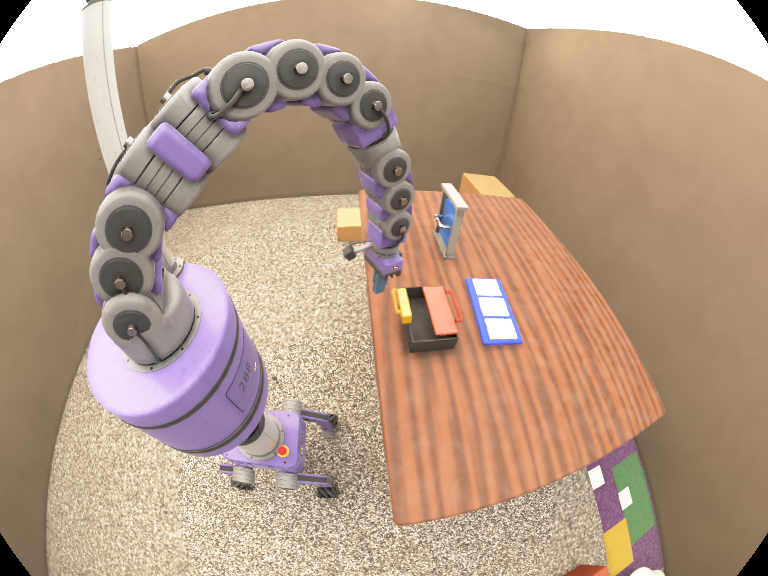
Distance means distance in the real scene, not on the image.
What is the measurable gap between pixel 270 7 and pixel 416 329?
2.935 meters

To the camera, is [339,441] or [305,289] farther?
[305,289]

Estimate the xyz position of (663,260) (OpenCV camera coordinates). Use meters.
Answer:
(1.659, -0.163, 1.018)

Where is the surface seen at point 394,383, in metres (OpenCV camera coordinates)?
(0.027, 0.242, 0.667)

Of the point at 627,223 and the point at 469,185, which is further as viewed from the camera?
the point at 469,185

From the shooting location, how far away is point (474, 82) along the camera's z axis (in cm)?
214.2

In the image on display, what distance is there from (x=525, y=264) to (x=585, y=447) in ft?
2.475

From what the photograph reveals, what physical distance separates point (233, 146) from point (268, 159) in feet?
9.146

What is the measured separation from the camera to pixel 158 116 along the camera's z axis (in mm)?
178

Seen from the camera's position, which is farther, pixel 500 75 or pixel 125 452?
pixel 500 75

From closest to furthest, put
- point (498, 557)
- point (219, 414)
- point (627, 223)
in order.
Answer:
point (219, 414)
point (498, 557)
point (627, 223)

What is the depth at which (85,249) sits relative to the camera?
130.8 centimetres

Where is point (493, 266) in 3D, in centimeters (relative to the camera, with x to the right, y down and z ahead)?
(43.1, -8.5, 102.0)

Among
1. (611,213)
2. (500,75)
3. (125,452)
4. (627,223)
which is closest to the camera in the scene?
(125,452)

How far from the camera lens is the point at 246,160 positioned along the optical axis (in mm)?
2491

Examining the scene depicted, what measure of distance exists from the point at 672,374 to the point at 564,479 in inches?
35.35

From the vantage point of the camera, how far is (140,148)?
181 millimetres

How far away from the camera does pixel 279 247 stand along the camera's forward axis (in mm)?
2249

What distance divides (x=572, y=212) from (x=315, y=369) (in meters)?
2.244

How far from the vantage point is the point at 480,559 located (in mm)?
771

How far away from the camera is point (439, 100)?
2288 millimetres

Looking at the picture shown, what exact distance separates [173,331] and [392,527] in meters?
1.232

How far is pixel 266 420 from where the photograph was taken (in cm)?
74.9
